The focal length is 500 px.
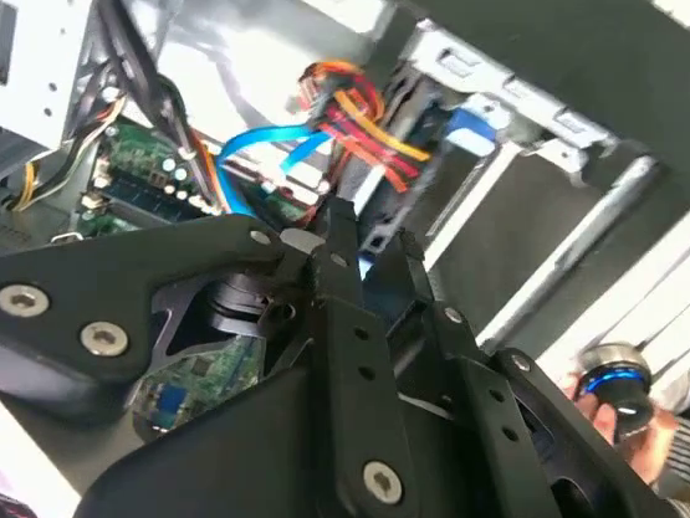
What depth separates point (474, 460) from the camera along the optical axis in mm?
79

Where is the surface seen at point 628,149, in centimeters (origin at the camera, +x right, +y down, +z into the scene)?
(10.0, -3.9, 17.6)

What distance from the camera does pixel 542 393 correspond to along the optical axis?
0.352 feet

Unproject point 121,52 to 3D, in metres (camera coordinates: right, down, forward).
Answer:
(-0.095, -0.088, 0.207)

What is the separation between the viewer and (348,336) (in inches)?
3.42

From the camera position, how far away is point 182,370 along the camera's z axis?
446mm

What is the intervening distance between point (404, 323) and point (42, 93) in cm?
15.3

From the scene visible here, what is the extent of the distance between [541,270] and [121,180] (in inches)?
10.94

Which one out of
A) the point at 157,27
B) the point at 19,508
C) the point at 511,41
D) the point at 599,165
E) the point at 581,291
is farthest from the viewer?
the point at 19,508

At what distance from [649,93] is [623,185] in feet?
0.12

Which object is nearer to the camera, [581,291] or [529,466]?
[529,466]

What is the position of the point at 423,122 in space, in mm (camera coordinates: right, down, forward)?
(31, -54, 198)

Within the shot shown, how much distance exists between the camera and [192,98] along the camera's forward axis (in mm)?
336

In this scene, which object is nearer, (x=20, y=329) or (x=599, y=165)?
(x=20, y=329)

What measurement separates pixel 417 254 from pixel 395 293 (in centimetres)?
1.7

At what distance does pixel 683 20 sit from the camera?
12.42 inches

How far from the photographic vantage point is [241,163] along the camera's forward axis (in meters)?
0.30

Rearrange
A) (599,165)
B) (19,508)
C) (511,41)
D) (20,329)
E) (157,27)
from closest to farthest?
(20,329)
(511,41)
(599,165)
(157,27)
(19,508)

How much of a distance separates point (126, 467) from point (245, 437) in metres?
0.02

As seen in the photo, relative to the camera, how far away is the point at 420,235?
0.21 meters

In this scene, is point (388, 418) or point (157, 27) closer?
point (388, 418)

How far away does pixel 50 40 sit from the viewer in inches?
6.49
